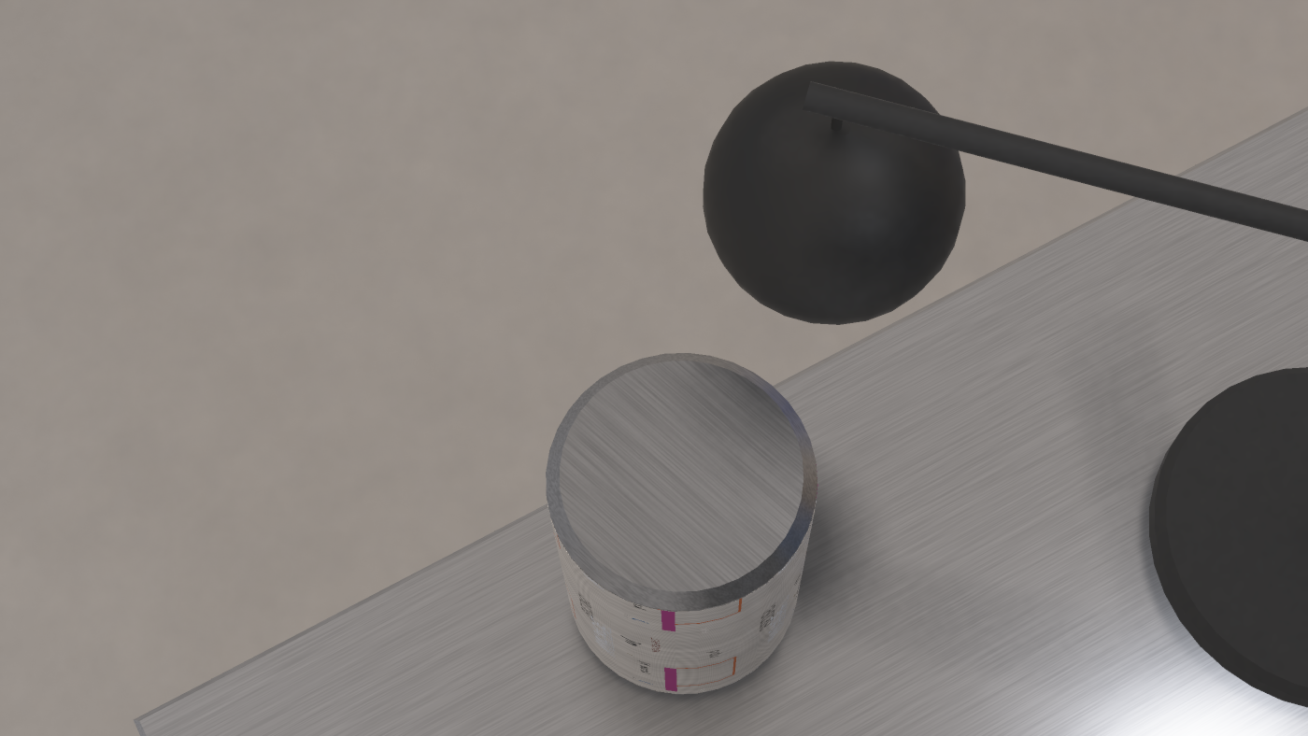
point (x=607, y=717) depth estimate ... 59.0 cm.
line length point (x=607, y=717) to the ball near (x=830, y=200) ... 21.4 cm.
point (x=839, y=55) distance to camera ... 151.7 cm.
